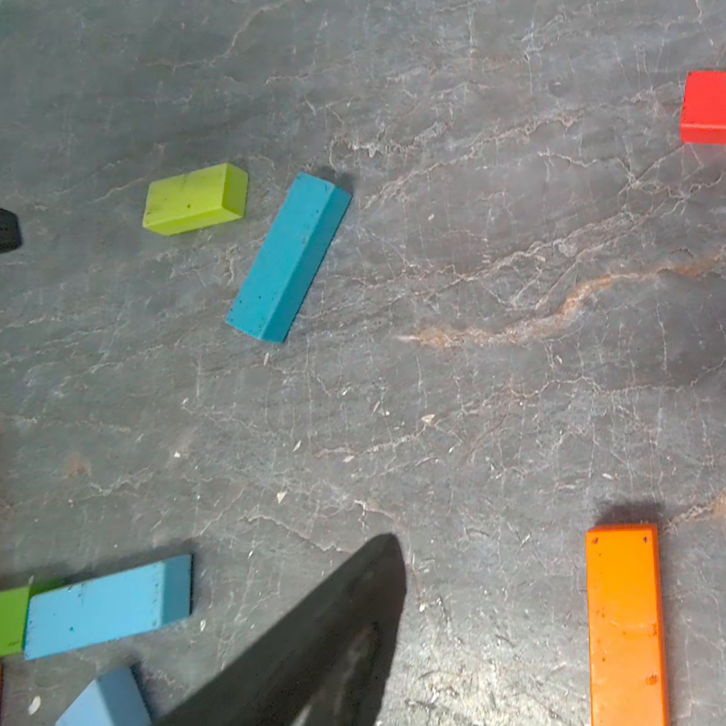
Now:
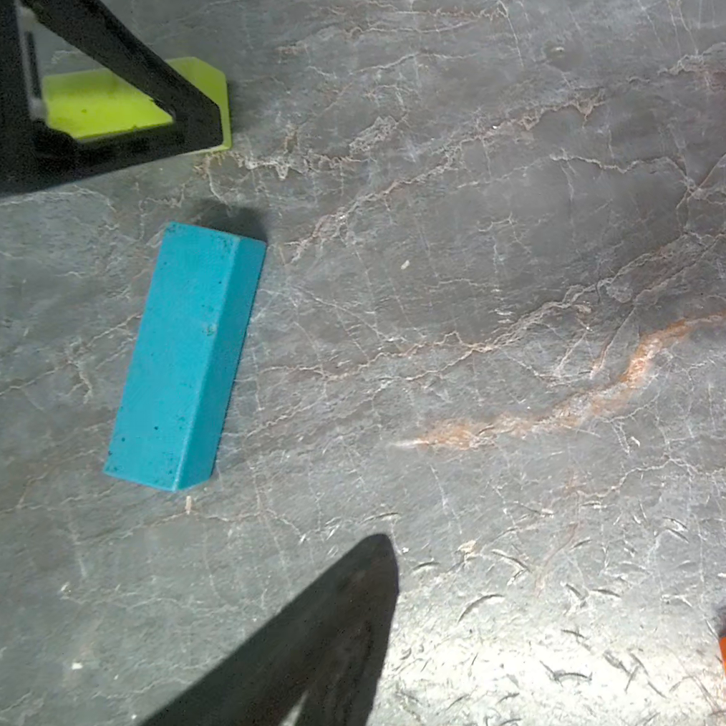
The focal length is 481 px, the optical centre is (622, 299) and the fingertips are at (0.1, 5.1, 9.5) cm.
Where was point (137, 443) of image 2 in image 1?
[247, 305]
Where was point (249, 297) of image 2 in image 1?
[333, 226]
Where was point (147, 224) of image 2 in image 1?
[289, 179]
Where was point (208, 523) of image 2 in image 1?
[274, 373]
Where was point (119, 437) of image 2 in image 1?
[238, 300]
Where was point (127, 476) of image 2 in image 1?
[236, 325]
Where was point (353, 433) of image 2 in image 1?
[373, 325]
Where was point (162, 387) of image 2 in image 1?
[270, 272]
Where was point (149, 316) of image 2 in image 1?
[273, 229]
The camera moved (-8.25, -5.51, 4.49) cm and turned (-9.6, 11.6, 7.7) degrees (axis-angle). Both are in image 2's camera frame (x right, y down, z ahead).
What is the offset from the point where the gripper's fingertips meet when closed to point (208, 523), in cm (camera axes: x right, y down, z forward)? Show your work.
Match in image 1: (274, 373)
Lens distortion: small
With the camera's turn undone = (274, 373) rotated by (9.6, -11.6, -7.7) degrees = (120, 359)
Parallax in y = 359 - 523 = -164 px
Pixels from centre = 359 - 299 = 60 px
Depth = (focal length · move down - pixels from centre · move ahead) / parallax = (481 · (-5.51) - 60 · 4.49) / (-164) = (-2650.31 - 269.4) / (-164) = -2919.71 / (-164) = 17.8 cm
Right of the camera ≈ -15.4 cm
Down from the camera ≈ 7.8 cm
From the fingertips = (right, down, depth) - fingertips = (-15.4, 7.8, 17.8) - (0.1, 5.1, 9.5) = (-15.5, 2.7, 8.3) cm
Between the fingers? no
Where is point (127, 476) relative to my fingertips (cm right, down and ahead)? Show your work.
Match in image 1: (236, 325)
Lens distortion: small
With the camera's turn undone = (236, 325) rotated by (9.6, -11.6, -7.7) degrees = (48, 311)
Parallax in y = 311 - 476 = -165 px
Pixels from centre = 311 - 299 = 12 px
Depth = (focal length · move down - pixels from centre · move ahead) / parallax = (481 · (-5.51) - 12 · 4.49) / (-165) = (-2650.31 - 53.88) / (-165) = -2704.19 / (-165) = 16.4 cm
Right of the camera ≈ -16.9 cm
Down from the camera ≈ 5.7 cm
From the fingertips = (right, down, depth) - fingertips = (-16.9, 5.7, 16.4) - (0.1, 5.1, 9.5) = (-17.0, 0.6, 6.9) cm
Between the fingers? no
